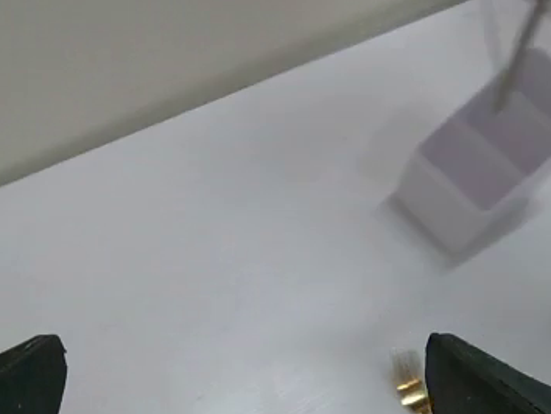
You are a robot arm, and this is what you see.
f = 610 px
Say the depth of the point at (288, 265). Answer in inches. Answer: Roughly 22.4 inches
the point at (19, 382) or the point at (78, 154) nearer to camera Answer: The point at (19, 382)
In this picture, how far from the camera is the point at (234, 270) in inches? Answer: Roughly 21.9 inches
distance from camera to the point at (332, 100) in inches? Answer: Roughly 27.8 inches
Find the distance between the point at (209, 67) and the camera. Answer in inches. Answer: Roughly 25.7 inches
Tell me the distance between the camera and the point at (207, 53). Answer in inches. Answer: Roughly 25.0 inches
